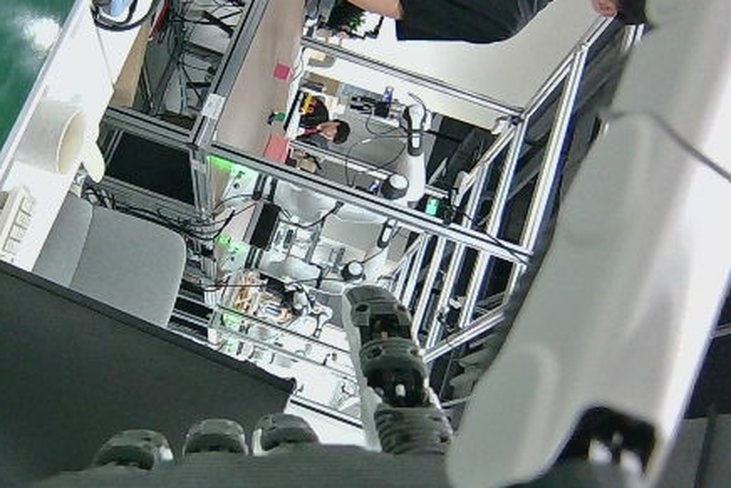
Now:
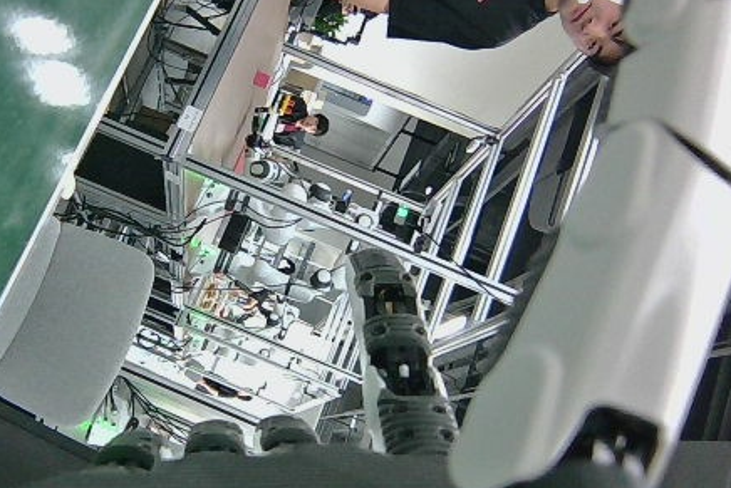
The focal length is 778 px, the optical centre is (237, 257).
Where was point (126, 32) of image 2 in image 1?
out of view
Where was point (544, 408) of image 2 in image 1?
on the gripper
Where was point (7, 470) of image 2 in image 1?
[57, 348]
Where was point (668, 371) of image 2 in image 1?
on the gripper
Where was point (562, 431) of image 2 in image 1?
on the gripper
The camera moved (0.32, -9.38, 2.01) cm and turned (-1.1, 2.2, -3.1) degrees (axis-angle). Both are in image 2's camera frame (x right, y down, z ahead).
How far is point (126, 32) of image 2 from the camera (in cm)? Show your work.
In image 1: out of view, so can't triangulate
Estimated depth ≈ 26.5 cm
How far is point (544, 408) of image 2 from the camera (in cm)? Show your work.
In image 1: it moves with the camera, so can't triangulate
Estimated depth ≈ 7.4 cm
